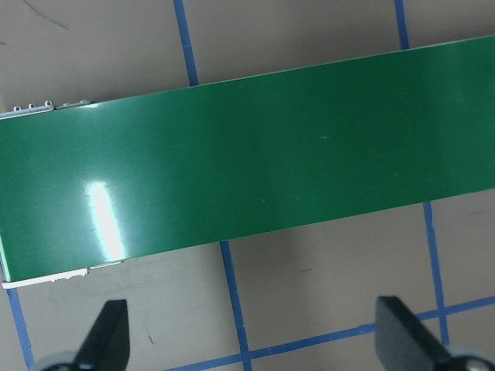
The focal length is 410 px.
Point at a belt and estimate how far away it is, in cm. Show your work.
Pixel: (241, 182)
Endpoints: (232, 81), (257, 234)
Span in pixels = √((257 − 232)² + (234 − 81)²) = 155 px
Physical span ≈ 14.8 cm
Depth = focal length × physical span / span in pixels = 410 × 14.8 / 155 = 39.1 cm
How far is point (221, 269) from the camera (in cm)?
46.4
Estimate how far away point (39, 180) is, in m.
0.37
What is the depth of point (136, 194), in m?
0.38
